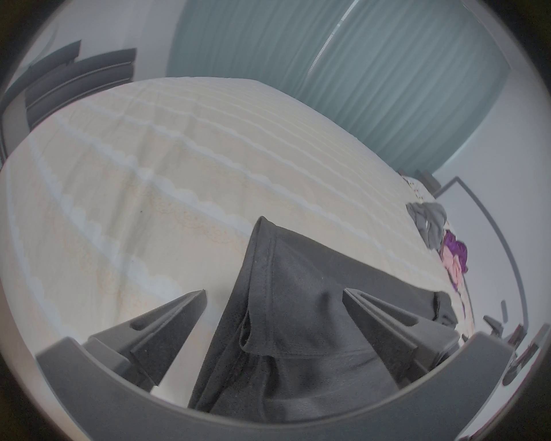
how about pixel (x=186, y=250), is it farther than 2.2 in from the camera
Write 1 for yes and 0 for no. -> 1
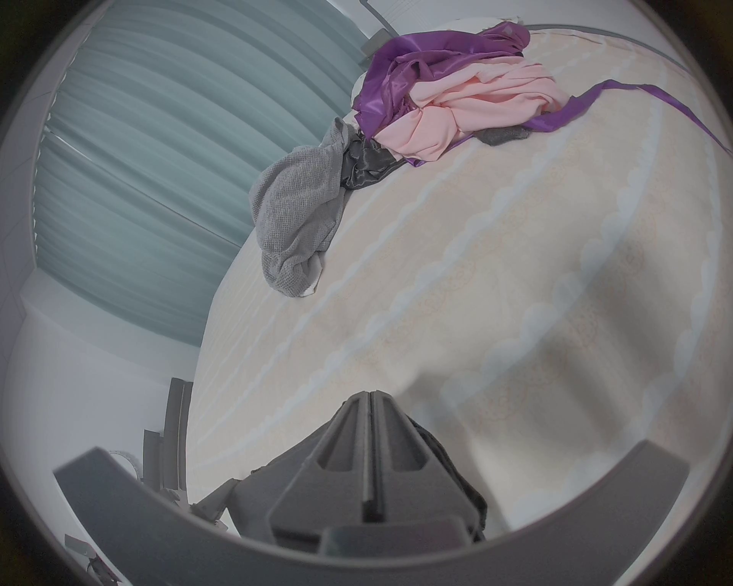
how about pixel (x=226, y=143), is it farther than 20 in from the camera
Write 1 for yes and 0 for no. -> 1
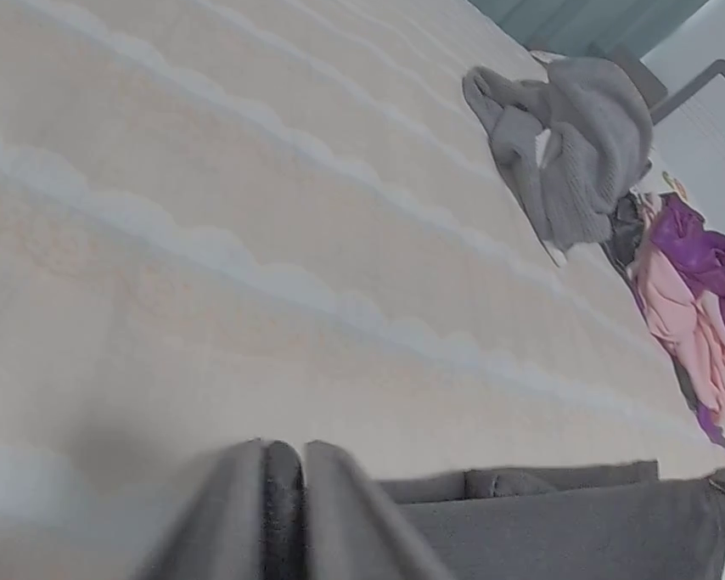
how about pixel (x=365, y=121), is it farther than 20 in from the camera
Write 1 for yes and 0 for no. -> 0
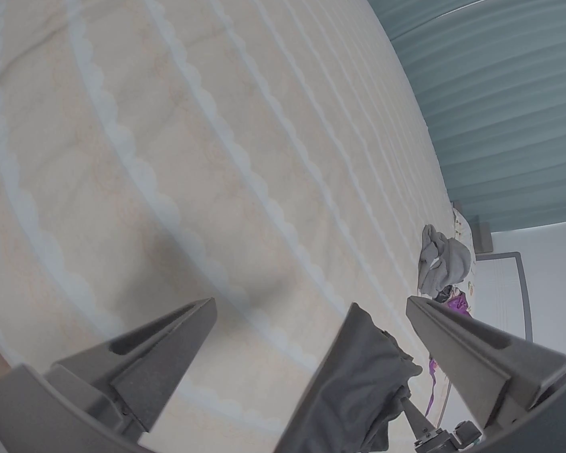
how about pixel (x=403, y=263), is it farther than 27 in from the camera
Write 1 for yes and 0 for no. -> 0
